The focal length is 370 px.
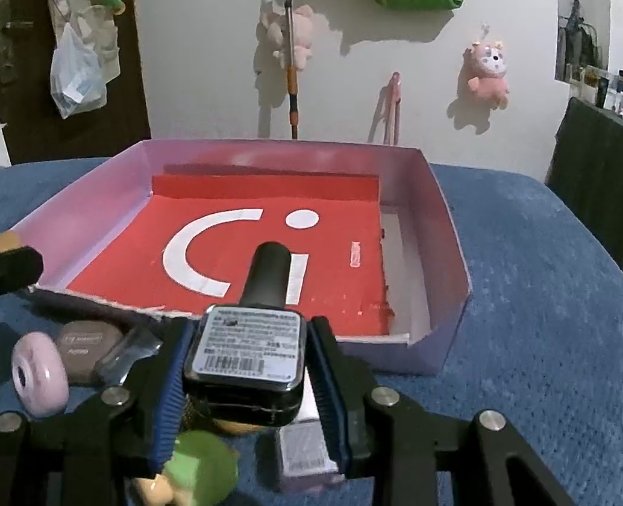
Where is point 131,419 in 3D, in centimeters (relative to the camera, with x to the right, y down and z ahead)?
(-3.8, 3.7, 6.8)

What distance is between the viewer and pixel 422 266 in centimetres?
30.5

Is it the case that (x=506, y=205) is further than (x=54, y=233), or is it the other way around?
(x=506, y=205)

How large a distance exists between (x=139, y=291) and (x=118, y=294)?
1.8cm

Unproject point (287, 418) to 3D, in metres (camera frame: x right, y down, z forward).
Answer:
(-0.006, 0.049, 0.102)

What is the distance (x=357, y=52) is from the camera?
4.059 ft

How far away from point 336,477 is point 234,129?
150.9cm

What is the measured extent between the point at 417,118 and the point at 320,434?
4.591ft

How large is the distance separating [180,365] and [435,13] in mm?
1448

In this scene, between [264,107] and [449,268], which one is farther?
[264,107]

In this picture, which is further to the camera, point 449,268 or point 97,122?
point 97,122

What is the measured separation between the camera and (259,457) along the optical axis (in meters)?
0.170

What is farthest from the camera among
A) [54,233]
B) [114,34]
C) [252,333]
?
[114,34]

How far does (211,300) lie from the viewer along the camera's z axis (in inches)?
10.49

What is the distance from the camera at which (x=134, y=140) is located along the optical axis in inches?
55.04

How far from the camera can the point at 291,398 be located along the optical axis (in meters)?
0.096

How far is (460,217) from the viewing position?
1.254 ft

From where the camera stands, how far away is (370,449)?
0.227 ft

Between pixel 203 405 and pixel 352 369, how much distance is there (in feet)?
0.145

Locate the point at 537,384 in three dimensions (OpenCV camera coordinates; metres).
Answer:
(0.154, 0.087, 0.203)

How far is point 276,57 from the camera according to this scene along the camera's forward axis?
121.1 cm

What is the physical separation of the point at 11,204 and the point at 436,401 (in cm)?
56.5

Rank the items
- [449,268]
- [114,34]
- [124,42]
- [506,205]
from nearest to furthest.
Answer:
[449,268] < [506,205] < [114,34] < [124,42]
